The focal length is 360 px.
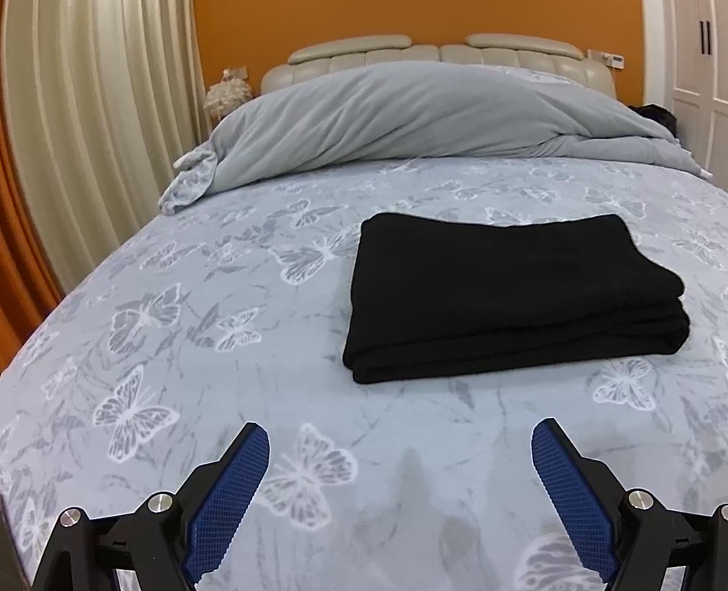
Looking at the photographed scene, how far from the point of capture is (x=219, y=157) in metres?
0.897

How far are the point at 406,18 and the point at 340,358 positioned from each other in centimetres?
197.0

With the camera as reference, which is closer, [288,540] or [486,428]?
[288,540]

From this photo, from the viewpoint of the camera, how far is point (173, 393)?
11.63 inches

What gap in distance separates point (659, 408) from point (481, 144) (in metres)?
0.805

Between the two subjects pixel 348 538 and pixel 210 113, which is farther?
pixel 210 113

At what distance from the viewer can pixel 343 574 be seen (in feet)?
0.513

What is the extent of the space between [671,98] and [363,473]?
8.442 feet

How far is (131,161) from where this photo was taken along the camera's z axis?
1401mm

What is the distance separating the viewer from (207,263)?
526 millimetres

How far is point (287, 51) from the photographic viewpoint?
171.8 centimetres

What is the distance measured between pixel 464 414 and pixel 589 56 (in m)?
2.273

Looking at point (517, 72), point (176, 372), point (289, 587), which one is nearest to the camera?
point (289, 587)

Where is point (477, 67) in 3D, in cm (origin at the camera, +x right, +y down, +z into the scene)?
(28.6, -63.3, 81.4)

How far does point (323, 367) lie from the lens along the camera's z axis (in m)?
0.300

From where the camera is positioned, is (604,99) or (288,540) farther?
(604,99)

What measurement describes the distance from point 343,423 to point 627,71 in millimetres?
2467

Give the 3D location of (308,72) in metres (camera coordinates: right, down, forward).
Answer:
(-0.302, -1.125, 1.567)

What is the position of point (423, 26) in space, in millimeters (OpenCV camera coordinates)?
(264, -1446, 1522)

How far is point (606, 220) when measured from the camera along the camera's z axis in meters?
0.341

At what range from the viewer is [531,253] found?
0.318 m

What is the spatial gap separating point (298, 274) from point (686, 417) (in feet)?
1.425

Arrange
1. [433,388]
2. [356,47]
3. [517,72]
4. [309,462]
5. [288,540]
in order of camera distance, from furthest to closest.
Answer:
1. [356,47]
2. [517,72]
3. [433,388]
4. [309,462]
5. [288,540]
